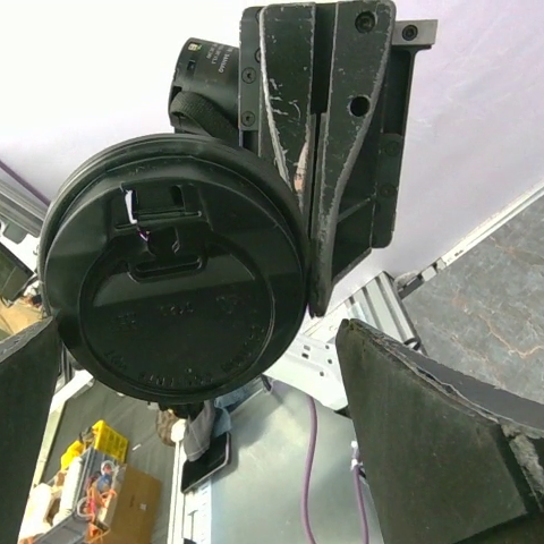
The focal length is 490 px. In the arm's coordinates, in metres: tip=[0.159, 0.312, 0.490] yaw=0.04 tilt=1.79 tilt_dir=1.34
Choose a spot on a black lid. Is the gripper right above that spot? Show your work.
Black lid: pixel (173, 252)
Where the gripper would land: (197, 328)
Error right in the image ≈ 0.016 m, after correcting for the viewing angle (in raw pixels, the point is left of the landing spot)
Error up in the image ≈ 0.000 m
Image right, in the arm's axes = (cos(yaw), sin(yaw)) = (cos(0.04), sin(0.04)) = (0.999, 0.040)
Image up, in the arm's axes = (-sin(yaw), cos(yaw)) = (-0.040, 0.999)
Move = error right * image right + error up * image up = 0.016 * (0.999, 0.040) + 0.000 * (-0.040, 0.999) = (0.016, 0.001) m
New position = tip + move = (0.159, 0.312) + (0.016, 0.001) = (0.175, 0.313) m
Length of the move = sqrt(0.016^2 + 0.001^2) = 0.016 m
Lined up (within 0.02 m)? 0.016 < 0.02, so yes
